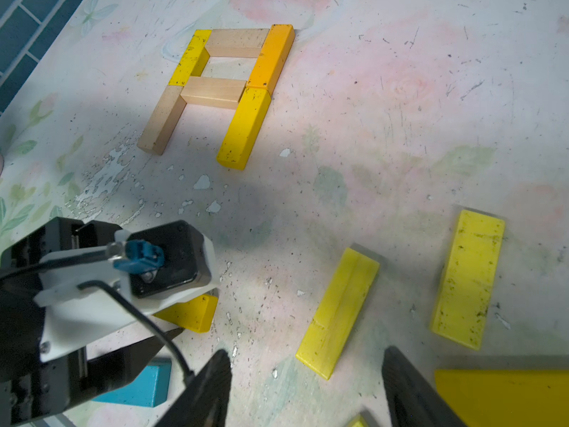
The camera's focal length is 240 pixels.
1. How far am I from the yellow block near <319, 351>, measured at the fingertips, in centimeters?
9.8 cm.
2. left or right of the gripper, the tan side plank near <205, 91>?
Left.
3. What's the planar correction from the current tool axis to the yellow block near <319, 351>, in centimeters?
Right 1.4 cm, down 7.7 cm.
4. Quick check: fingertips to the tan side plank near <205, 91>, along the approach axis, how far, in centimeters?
27.5 cm.
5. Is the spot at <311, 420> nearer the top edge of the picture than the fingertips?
No.
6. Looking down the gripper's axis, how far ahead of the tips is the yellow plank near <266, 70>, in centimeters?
26.8 cm.
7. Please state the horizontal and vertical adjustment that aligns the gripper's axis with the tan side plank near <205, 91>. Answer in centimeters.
Left 12.1 cm, up 8.7 cm.
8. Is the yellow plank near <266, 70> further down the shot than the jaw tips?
No.
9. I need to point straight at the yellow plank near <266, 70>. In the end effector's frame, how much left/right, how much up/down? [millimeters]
Left 41 mm, up 108 mm.
